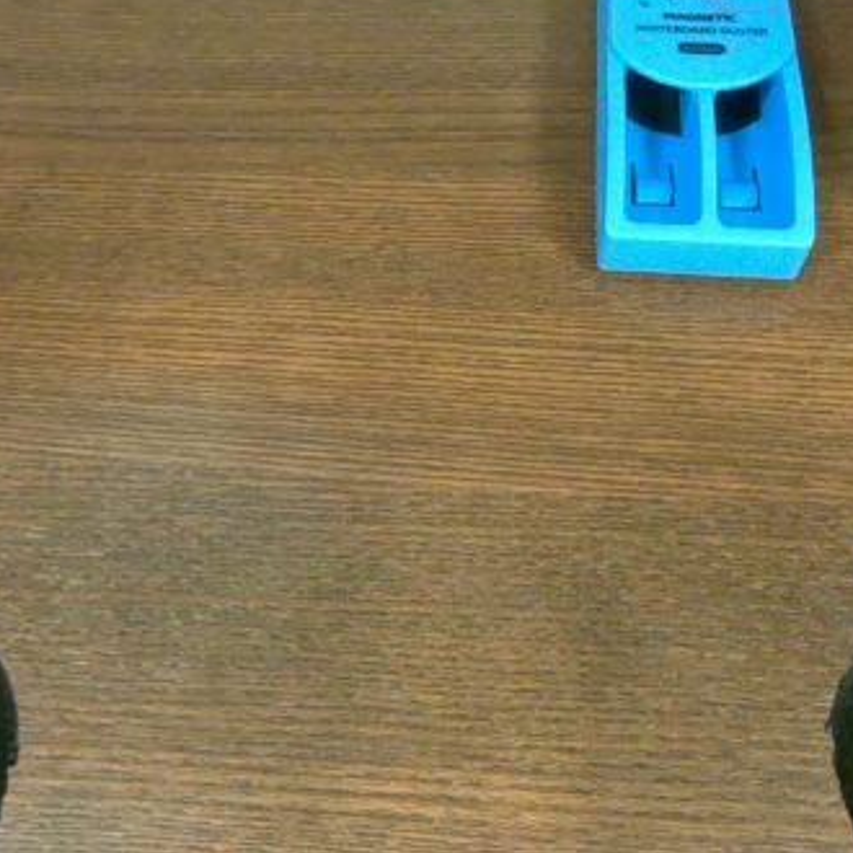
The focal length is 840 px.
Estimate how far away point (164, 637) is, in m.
0.188
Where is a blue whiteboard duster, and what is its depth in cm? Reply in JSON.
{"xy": [704, 122], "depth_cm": 22.1}
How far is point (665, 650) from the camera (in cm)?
18.1
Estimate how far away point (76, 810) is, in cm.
17.2
